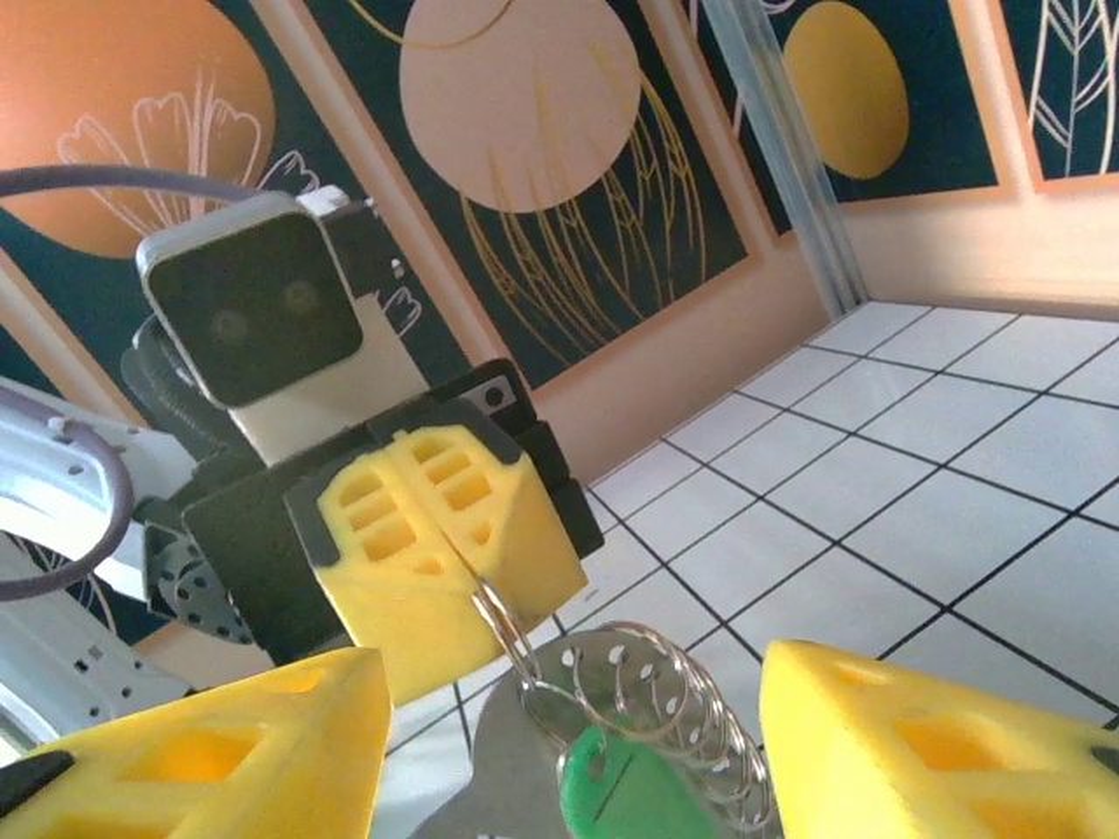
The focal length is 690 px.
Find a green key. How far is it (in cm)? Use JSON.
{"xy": [619, 794], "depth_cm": 12.6}
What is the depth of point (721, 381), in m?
0.838
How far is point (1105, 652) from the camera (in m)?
0.333
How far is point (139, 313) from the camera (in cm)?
65.9
